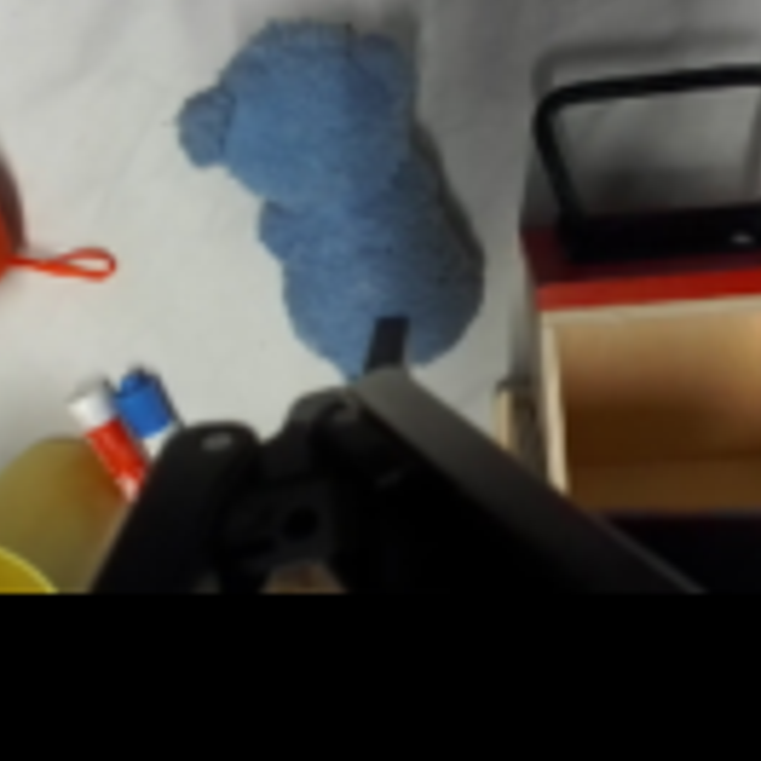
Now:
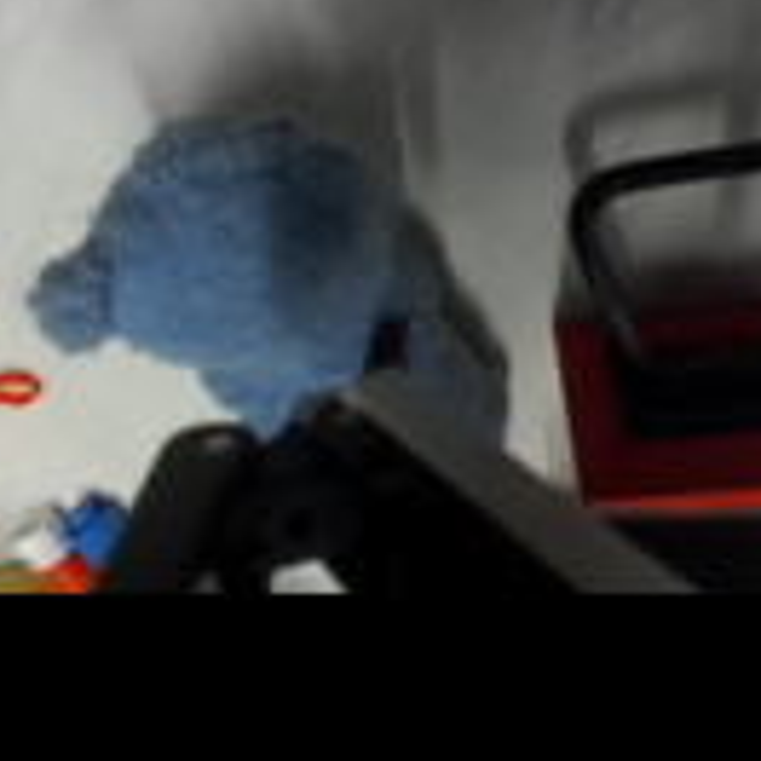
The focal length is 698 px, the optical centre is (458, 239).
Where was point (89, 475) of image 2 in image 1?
[138, 351]
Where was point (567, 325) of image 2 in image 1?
[531, 228]
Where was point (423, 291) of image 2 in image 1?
[428, 176]
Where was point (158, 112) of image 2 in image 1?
[245, 42]
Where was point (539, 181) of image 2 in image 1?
[514, 110]
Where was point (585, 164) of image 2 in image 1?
[546, 89]
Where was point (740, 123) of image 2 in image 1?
[656, 75]
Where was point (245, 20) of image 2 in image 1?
out of view
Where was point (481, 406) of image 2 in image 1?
[465, 272]
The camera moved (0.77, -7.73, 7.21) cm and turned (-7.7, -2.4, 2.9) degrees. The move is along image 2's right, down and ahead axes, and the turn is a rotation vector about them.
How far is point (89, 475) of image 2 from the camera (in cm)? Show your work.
In image 1: (138, 351)
Lens distortion: small
With the camera's turn undone = (138, 351) rotated by (7.7, 2.4, -2.9) degrees = (180, 270)
Disparity in y = 270 − 475 = -205 px
Pixels from centre = 270 − 239 = 31 px
Depth = (focal length × move down − pixels from centre × move ahead) / disparity = (698 × (-7.73) − 31 × 7.21) / (-205) = (-5395.54 − 223.51) / (-205) = -5619.05 / (-205) = 27.4 cm
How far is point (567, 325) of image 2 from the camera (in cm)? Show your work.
In image 1: (531, 228)
Lens distortion: small
With the camera's turn undone = (531, 228) rotated by (7.7, 2.4, -2.9) degrees = (559, 129)
Disparity in y = 129 − 325 = -196 px
Pixels from centre = 129 − 239 = -110 px
Depth = (focal length × move down − pixels from centre × move ahead) / disparity = (698 × (-7.73) − (-110) × 7.21) / (-196) = (-5395.54 − (-793.1)) / (-196) = -4602.44 / (-196) = 23.5 cm
